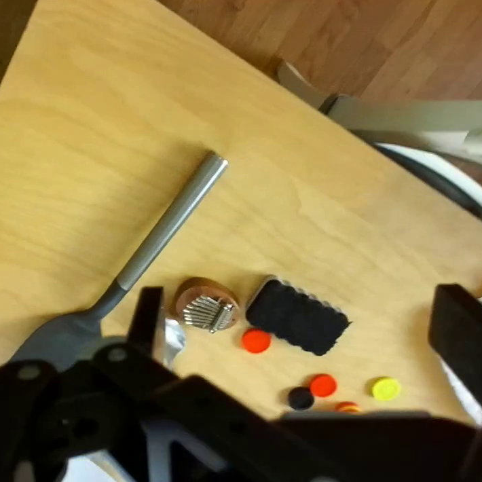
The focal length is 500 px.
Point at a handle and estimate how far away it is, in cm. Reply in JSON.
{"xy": [214, 164], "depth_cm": 45.1}
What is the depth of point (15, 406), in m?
0.097
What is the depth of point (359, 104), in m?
0.633
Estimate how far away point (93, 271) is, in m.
0.506
